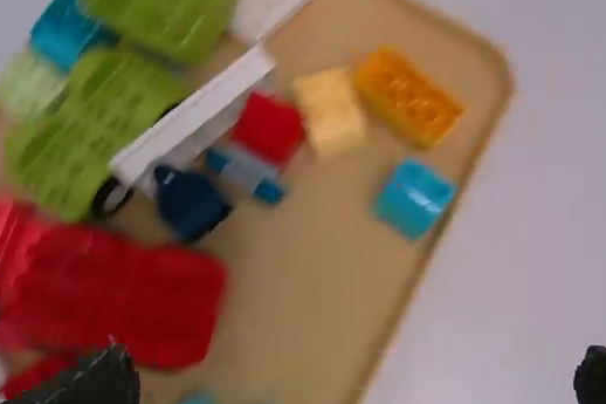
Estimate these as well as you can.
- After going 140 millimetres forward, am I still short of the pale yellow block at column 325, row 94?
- Yep.
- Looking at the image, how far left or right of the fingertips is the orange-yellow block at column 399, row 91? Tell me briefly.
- It comes to 28 millimetres to the right.
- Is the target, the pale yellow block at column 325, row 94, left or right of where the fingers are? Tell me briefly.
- Left, judging by the image.
